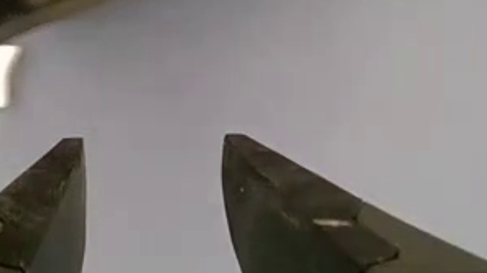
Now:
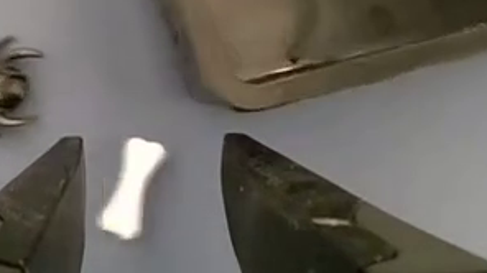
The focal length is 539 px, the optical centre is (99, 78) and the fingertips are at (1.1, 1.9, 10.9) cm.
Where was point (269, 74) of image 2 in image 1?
out of view
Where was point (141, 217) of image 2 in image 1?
[7, 93]
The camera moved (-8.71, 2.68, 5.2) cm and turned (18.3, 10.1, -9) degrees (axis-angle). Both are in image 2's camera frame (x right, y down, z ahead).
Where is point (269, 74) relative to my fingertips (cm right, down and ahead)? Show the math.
Match in image 1: out of view, so can't triangulate
Depth ≈ 15.0 cm
Right of the camera = (x - centre x) * depth / focal length = (269 - 99) * 15.0 / 539 = 4.7 cm
Down from the camera = (y - centre y) * depth / focal length = (74 - 78) * 15.0 / 539 = -0.1 cm
From the fingertips = (right, down, depth) - fingertips = (4.7, -0.1, 15.0) - (1.1, 1.9, 10.9) = (3.6, -2.0, 4.1) cm
If I closed now, would that point be between the fingertips? no
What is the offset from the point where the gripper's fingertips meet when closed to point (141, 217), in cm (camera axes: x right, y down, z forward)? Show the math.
Match in image 1: (7, 93)
Lens distortion: small
With the camera's turn undone = (7, 93) rotated by (-18.3, -10.1, 9) degrees = (-120, 253)
Disparity in x = -120 - 141 = -261 px
Pixels from centre = -120 - 99 = -219 px
Depth = (focal length * move right - pixels from centre * move ahead) / disparity = (539 * (-8.71) - (-219) * 5.2) / (-261) = (-4694.69 - (-1138.8)) / (-261) = -3555.89 / (-261) = 13.6 cm
Right of the camera = (x - centre x) * depth / focal length = (141 - 99) * 13.6 / 539 = 1.1 cm
Down from the camera = (y - centre y) * depth / focal length = (217 - 78) * 13.6 / 539 = 3.5 cm
From the fingertips = (right, down, depth) - fingertips = (1.1, 3.5, 13.6) - (1.1, 1.9, 10.9) = (0.0, 1.6, 2.7) cm
If I closed now, would that point be between the fingertips? no
